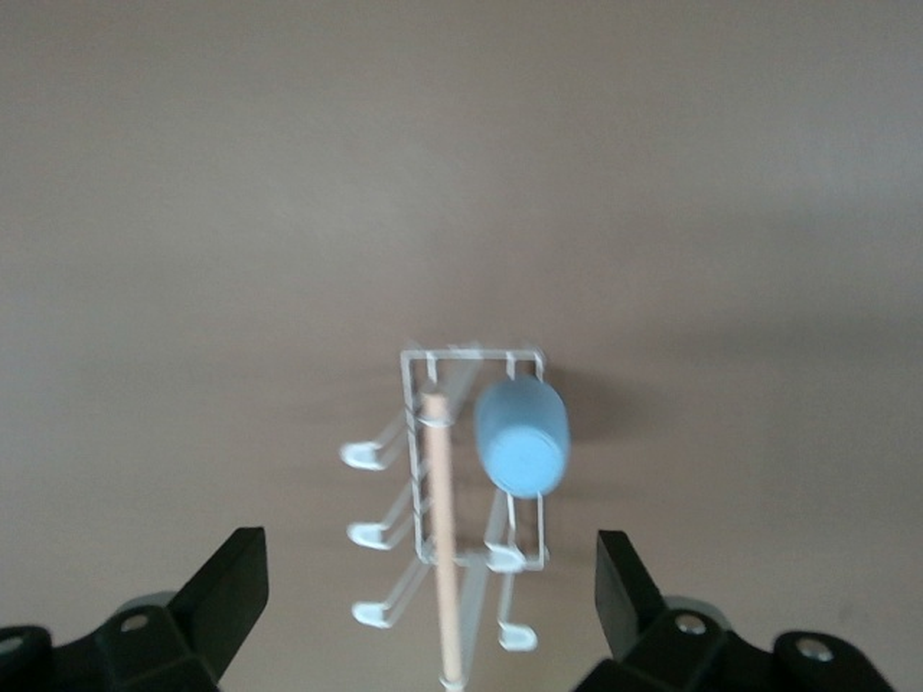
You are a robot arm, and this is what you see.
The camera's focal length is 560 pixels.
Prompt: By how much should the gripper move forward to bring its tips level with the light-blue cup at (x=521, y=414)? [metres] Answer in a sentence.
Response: Projected onto the approach axis, the distance from the fingertips to the light-blue cup at (x=521, y=414) comes to 0.239 m.

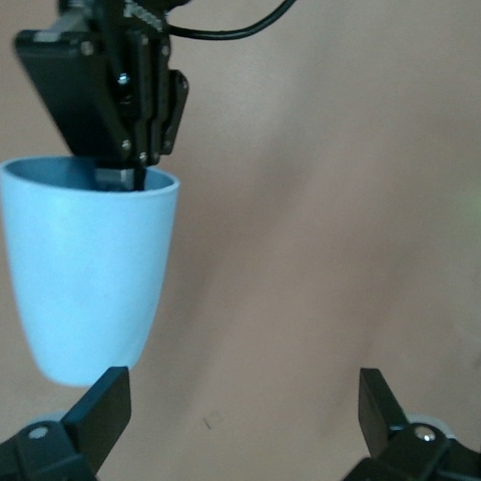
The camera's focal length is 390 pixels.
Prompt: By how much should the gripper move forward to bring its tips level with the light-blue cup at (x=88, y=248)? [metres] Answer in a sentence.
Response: Projected onto the approach axis, the distance from the fingertips to the light-blue cup at (x=88, y=248) comes to 0.071 m.

